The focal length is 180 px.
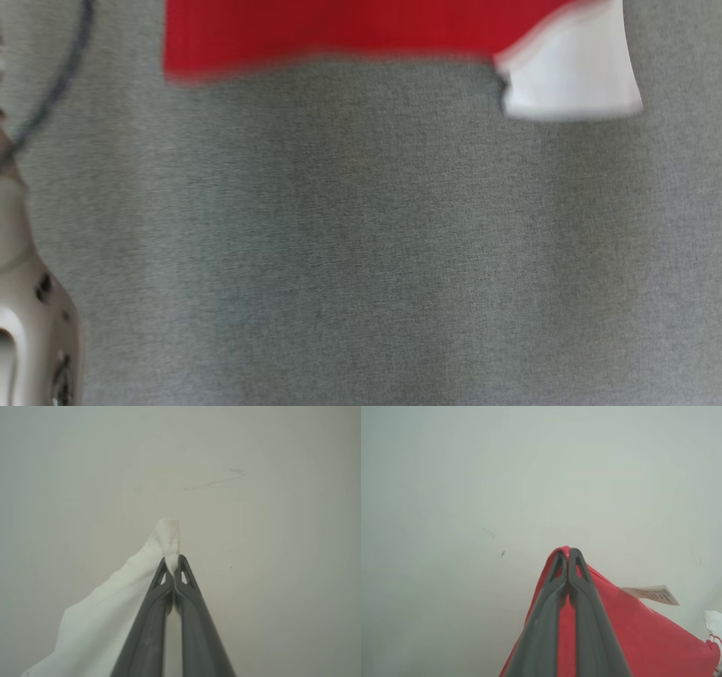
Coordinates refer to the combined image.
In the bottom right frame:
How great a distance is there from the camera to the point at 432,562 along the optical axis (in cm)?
27.9

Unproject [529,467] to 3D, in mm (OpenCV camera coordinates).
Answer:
(-17, -111, 283)

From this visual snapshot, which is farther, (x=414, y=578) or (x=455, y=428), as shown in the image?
(x=414, y=578)

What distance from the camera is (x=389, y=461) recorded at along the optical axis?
0.236 m

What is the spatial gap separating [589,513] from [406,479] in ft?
0.875

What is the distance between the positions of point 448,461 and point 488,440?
0.191 feet

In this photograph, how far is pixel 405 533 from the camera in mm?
260

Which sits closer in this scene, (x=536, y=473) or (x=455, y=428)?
(x=455, y=428)

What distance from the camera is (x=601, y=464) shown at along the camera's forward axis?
311 millimetres

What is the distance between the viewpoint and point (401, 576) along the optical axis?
27.2cm

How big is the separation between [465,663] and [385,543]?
0.247 m

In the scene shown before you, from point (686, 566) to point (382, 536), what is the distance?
591mm

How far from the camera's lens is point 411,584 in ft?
0.912

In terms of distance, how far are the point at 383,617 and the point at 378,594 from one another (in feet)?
0.130

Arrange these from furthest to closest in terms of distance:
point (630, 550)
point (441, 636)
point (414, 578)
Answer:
point (630, 550)
point (441, 636)
point (414, 578)

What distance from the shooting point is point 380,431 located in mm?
226

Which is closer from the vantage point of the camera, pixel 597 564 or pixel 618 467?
pixel 618 467

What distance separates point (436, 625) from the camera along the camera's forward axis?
1.003 feet

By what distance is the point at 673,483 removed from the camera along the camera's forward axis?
355 mm

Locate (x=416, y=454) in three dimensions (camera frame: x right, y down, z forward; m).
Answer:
(-0.151, -0.106, 0.241)

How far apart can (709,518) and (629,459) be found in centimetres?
30.1

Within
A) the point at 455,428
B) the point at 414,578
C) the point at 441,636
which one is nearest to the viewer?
the point at 455,428

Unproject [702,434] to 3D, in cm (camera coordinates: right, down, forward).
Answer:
(34.4, -23.2, 34.5)
